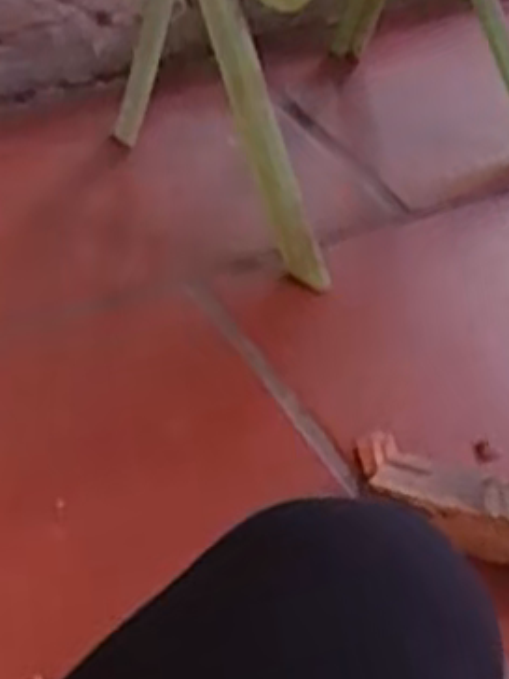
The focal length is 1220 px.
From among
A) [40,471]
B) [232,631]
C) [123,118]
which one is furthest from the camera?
[123,118]

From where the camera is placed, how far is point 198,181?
1.29m

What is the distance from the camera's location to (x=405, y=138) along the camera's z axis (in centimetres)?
139.7

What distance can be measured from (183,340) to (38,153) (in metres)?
0.32

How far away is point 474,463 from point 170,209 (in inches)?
17.78

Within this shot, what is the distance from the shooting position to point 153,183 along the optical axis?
1.28 meters

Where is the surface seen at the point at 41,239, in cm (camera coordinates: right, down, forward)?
(-22.0, -10.2, 127.4)

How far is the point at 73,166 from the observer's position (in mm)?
1284

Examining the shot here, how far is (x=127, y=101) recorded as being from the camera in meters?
1.35

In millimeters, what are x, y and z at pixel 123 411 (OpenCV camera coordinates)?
(-110, 61, 1022)

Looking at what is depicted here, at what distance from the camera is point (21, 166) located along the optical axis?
1249mm

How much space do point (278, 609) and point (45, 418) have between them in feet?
2.14

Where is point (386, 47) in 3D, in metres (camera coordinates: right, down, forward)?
(0.159, -0.349, 1.481)

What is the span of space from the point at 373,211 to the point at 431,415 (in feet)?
1.27

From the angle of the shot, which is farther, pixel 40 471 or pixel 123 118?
pixel 123 118

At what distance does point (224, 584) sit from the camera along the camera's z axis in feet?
1.31

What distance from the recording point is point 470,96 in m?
1.43

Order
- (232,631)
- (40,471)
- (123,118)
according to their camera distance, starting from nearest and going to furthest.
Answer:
(232,631) < (40,471) < (123,118)

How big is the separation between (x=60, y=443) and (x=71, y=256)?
0.33m

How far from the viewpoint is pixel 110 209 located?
4.194ft

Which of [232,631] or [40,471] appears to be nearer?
[232,631]

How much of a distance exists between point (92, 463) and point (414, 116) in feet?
2.08
